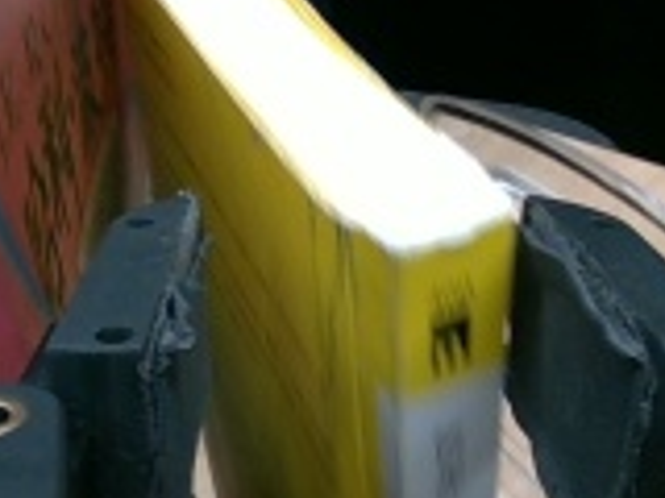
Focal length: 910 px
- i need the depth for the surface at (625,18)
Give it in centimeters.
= 123.2
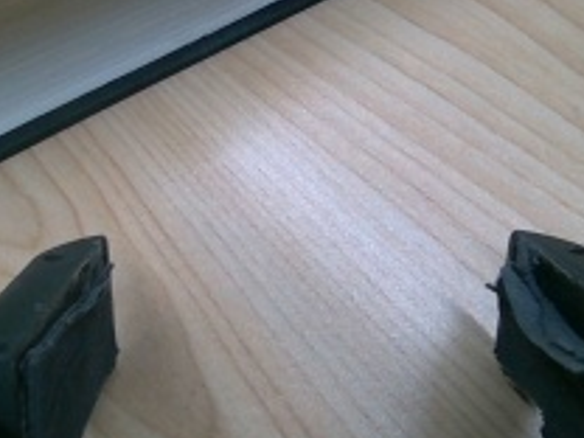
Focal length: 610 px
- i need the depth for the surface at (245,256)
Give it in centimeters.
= 11.5
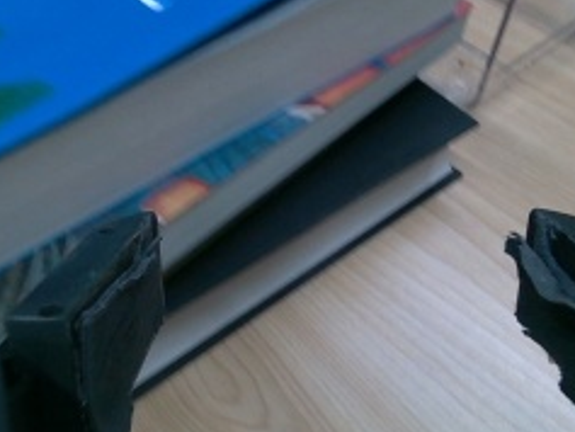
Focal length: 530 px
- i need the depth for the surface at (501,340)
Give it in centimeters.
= 20.4
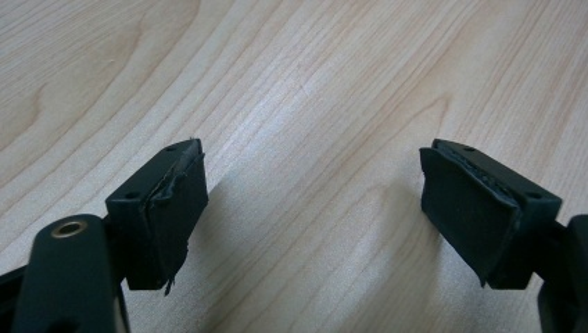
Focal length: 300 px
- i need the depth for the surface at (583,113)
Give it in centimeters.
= 11.9
